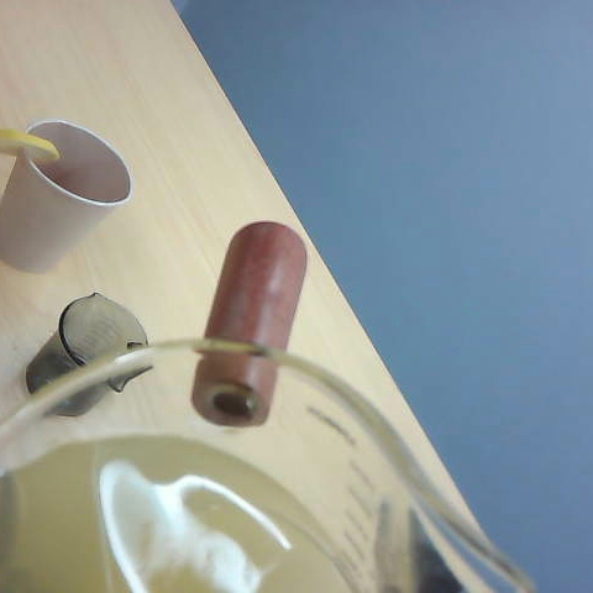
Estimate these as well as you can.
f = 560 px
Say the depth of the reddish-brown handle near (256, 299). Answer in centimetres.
10.4 cm
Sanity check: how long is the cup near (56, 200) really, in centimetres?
10.8 cm
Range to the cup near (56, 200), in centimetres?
35.6 cm
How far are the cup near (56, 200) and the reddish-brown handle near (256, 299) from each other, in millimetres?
290 mm
